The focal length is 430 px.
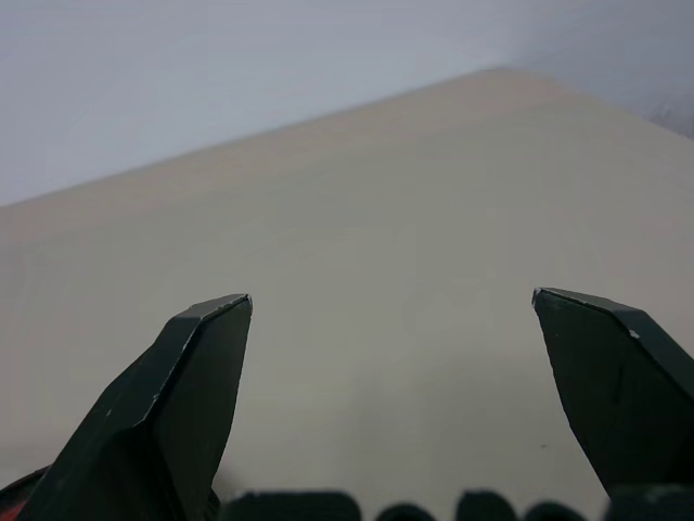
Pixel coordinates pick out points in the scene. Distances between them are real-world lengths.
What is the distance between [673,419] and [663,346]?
0.011 meters

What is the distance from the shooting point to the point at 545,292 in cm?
9.8

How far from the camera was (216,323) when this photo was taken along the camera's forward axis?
0.079 meters

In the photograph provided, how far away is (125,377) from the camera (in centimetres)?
6.4

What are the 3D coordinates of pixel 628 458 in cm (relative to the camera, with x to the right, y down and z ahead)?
(4.8, 3.3, 7.0)

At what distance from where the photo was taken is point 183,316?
0.077 m

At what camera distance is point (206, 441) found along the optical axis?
0.241ft

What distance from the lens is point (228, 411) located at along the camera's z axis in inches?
3.38

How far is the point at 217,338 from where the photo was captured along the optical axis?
0.262ft

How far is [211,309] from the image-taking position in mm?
84

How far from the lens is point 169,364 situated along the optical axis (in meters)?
0.066

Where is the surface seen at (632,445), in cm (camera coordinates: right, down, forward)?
(4.8, 3.0, 6.9)

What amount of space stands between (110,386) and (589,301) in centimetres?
8.6

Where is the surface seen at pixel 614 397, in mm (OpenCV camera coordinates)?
(48, 24, 74)
